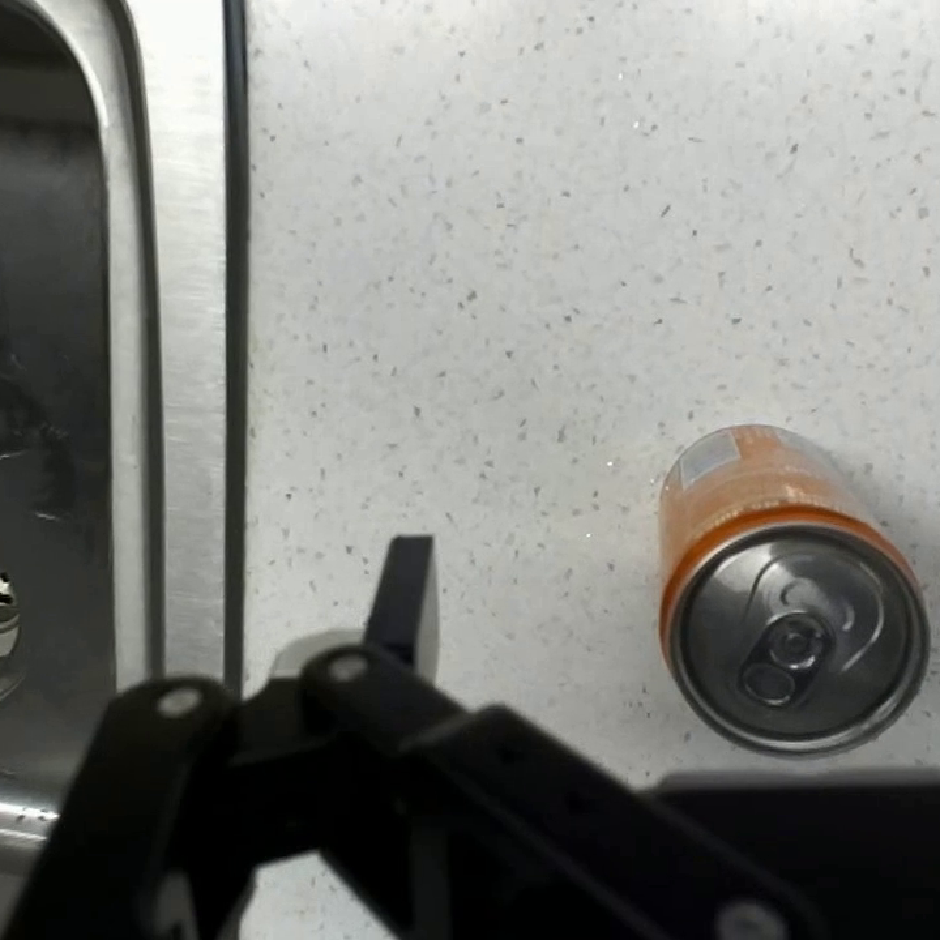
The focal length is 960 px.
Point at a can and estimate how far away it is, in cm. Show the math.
Location: (793, 598)
Edge pixels: (674, 674), (872, 521)
Apparent span = √((872 - 674)² + (674 - 521)²) = 250 px
Physical span ≈ 5.3 cm
Distance = focal length × physical span / apparent span = 960 × 5.3 / 250 = 20.4 cm
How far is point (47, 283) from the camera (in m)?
0.455
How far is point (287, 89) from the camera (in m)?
0.296
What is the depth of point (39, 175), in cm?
44.2
